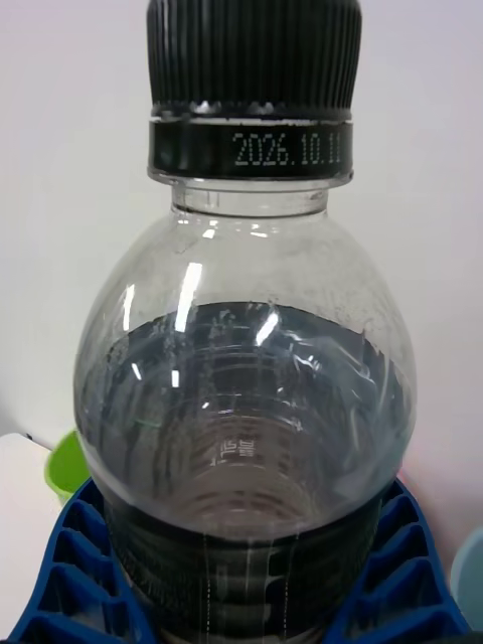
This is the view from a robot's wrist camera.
1. Looking from the camera, how much further away is the point at (39,406) than the point at (431,95)? Use centimeters.
54.4
2. Looking from the camera, how much further away is the point at (74,84) than the point at (398,150)? Use centimeters.
14.4
3. Looking from the camera, how much further away is the point at (26,138) than the point at (386,103)? Use centimeters.
22.6
4. Estimate the distance from the camera to the point at (465,594). Use centimeters.
20.9
5. Determine the distance from the point at (465,594) to the point at (39,406). Use centimeters.
75.0
